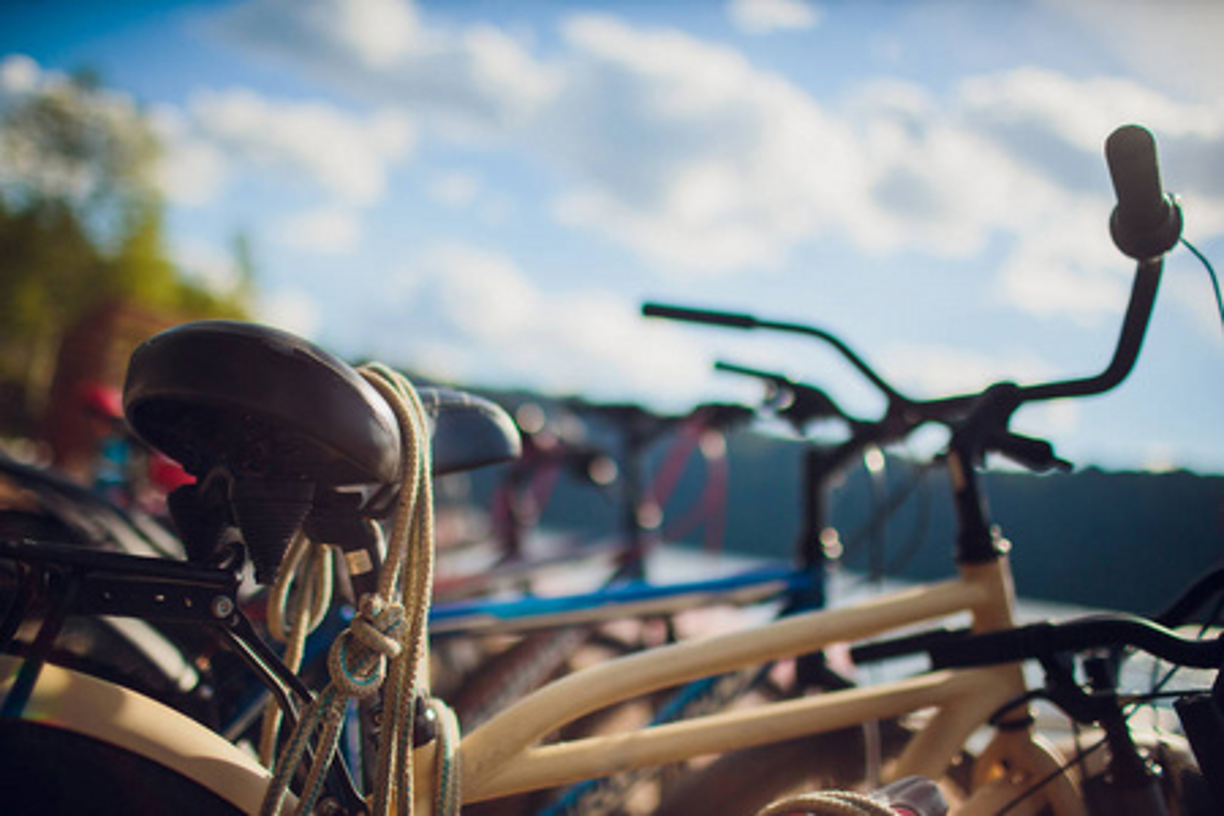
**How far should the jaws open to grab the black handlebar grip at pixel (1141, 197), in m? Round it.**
0.04 m.

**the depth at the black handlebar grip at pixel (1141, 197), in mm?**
807 mm.

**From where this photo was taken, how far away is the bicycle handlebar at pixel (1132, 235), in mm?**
830 mm.

